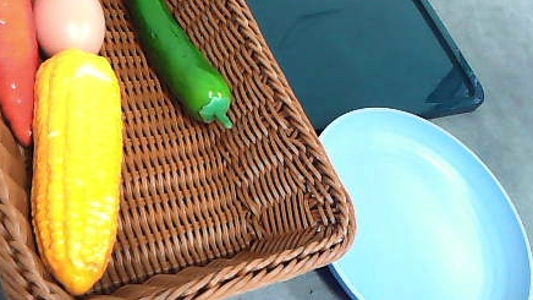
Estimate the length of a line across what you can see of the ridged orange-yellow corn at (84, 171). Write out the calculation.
Physical size ≈ 4.3 cm
Edge pixels: (33, 170), (121, 173)
Apparent size = sqrt((121 - 33)^2 + (173 - 170)^2) = 88 px
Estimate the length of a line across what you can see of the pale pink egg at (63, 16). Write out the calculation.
Physical size ≈ 4.0 cm
Edge pixels: (35, 18), (103, 14)
Apparent size = sqrt((103 - 35)^2 + (18 - 14)^2) = 68 px
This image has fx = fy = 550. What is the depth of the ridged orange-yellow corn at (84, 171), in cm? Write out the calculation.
Distance from the camera = focal length * physical size / apparent size = 550 * 4.3 / 88 = 26.9 cm
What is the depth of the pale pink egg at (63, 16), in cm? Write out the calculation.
Distance from the camera = focal length * physical size / apparent size = 550 * 4.0 / 68 = 32.4 cm
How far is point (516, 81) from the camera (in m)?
0.612
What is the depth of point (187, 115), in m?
0.382
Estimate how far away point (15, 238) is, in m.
0.243
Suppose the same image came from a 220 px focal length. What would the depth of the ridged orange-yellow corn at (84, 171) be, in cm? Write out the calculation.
Distance from the camera = focal length * physical size / apparent size = 220 * 4.3 / 88 = 10.8 cm
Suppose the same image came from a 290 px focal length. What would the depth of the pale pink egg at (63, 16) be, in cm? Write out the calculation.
Distance from the camera = focal length * physical size / apparent size = 290 * 4.0 / 68 = 17.1 cm
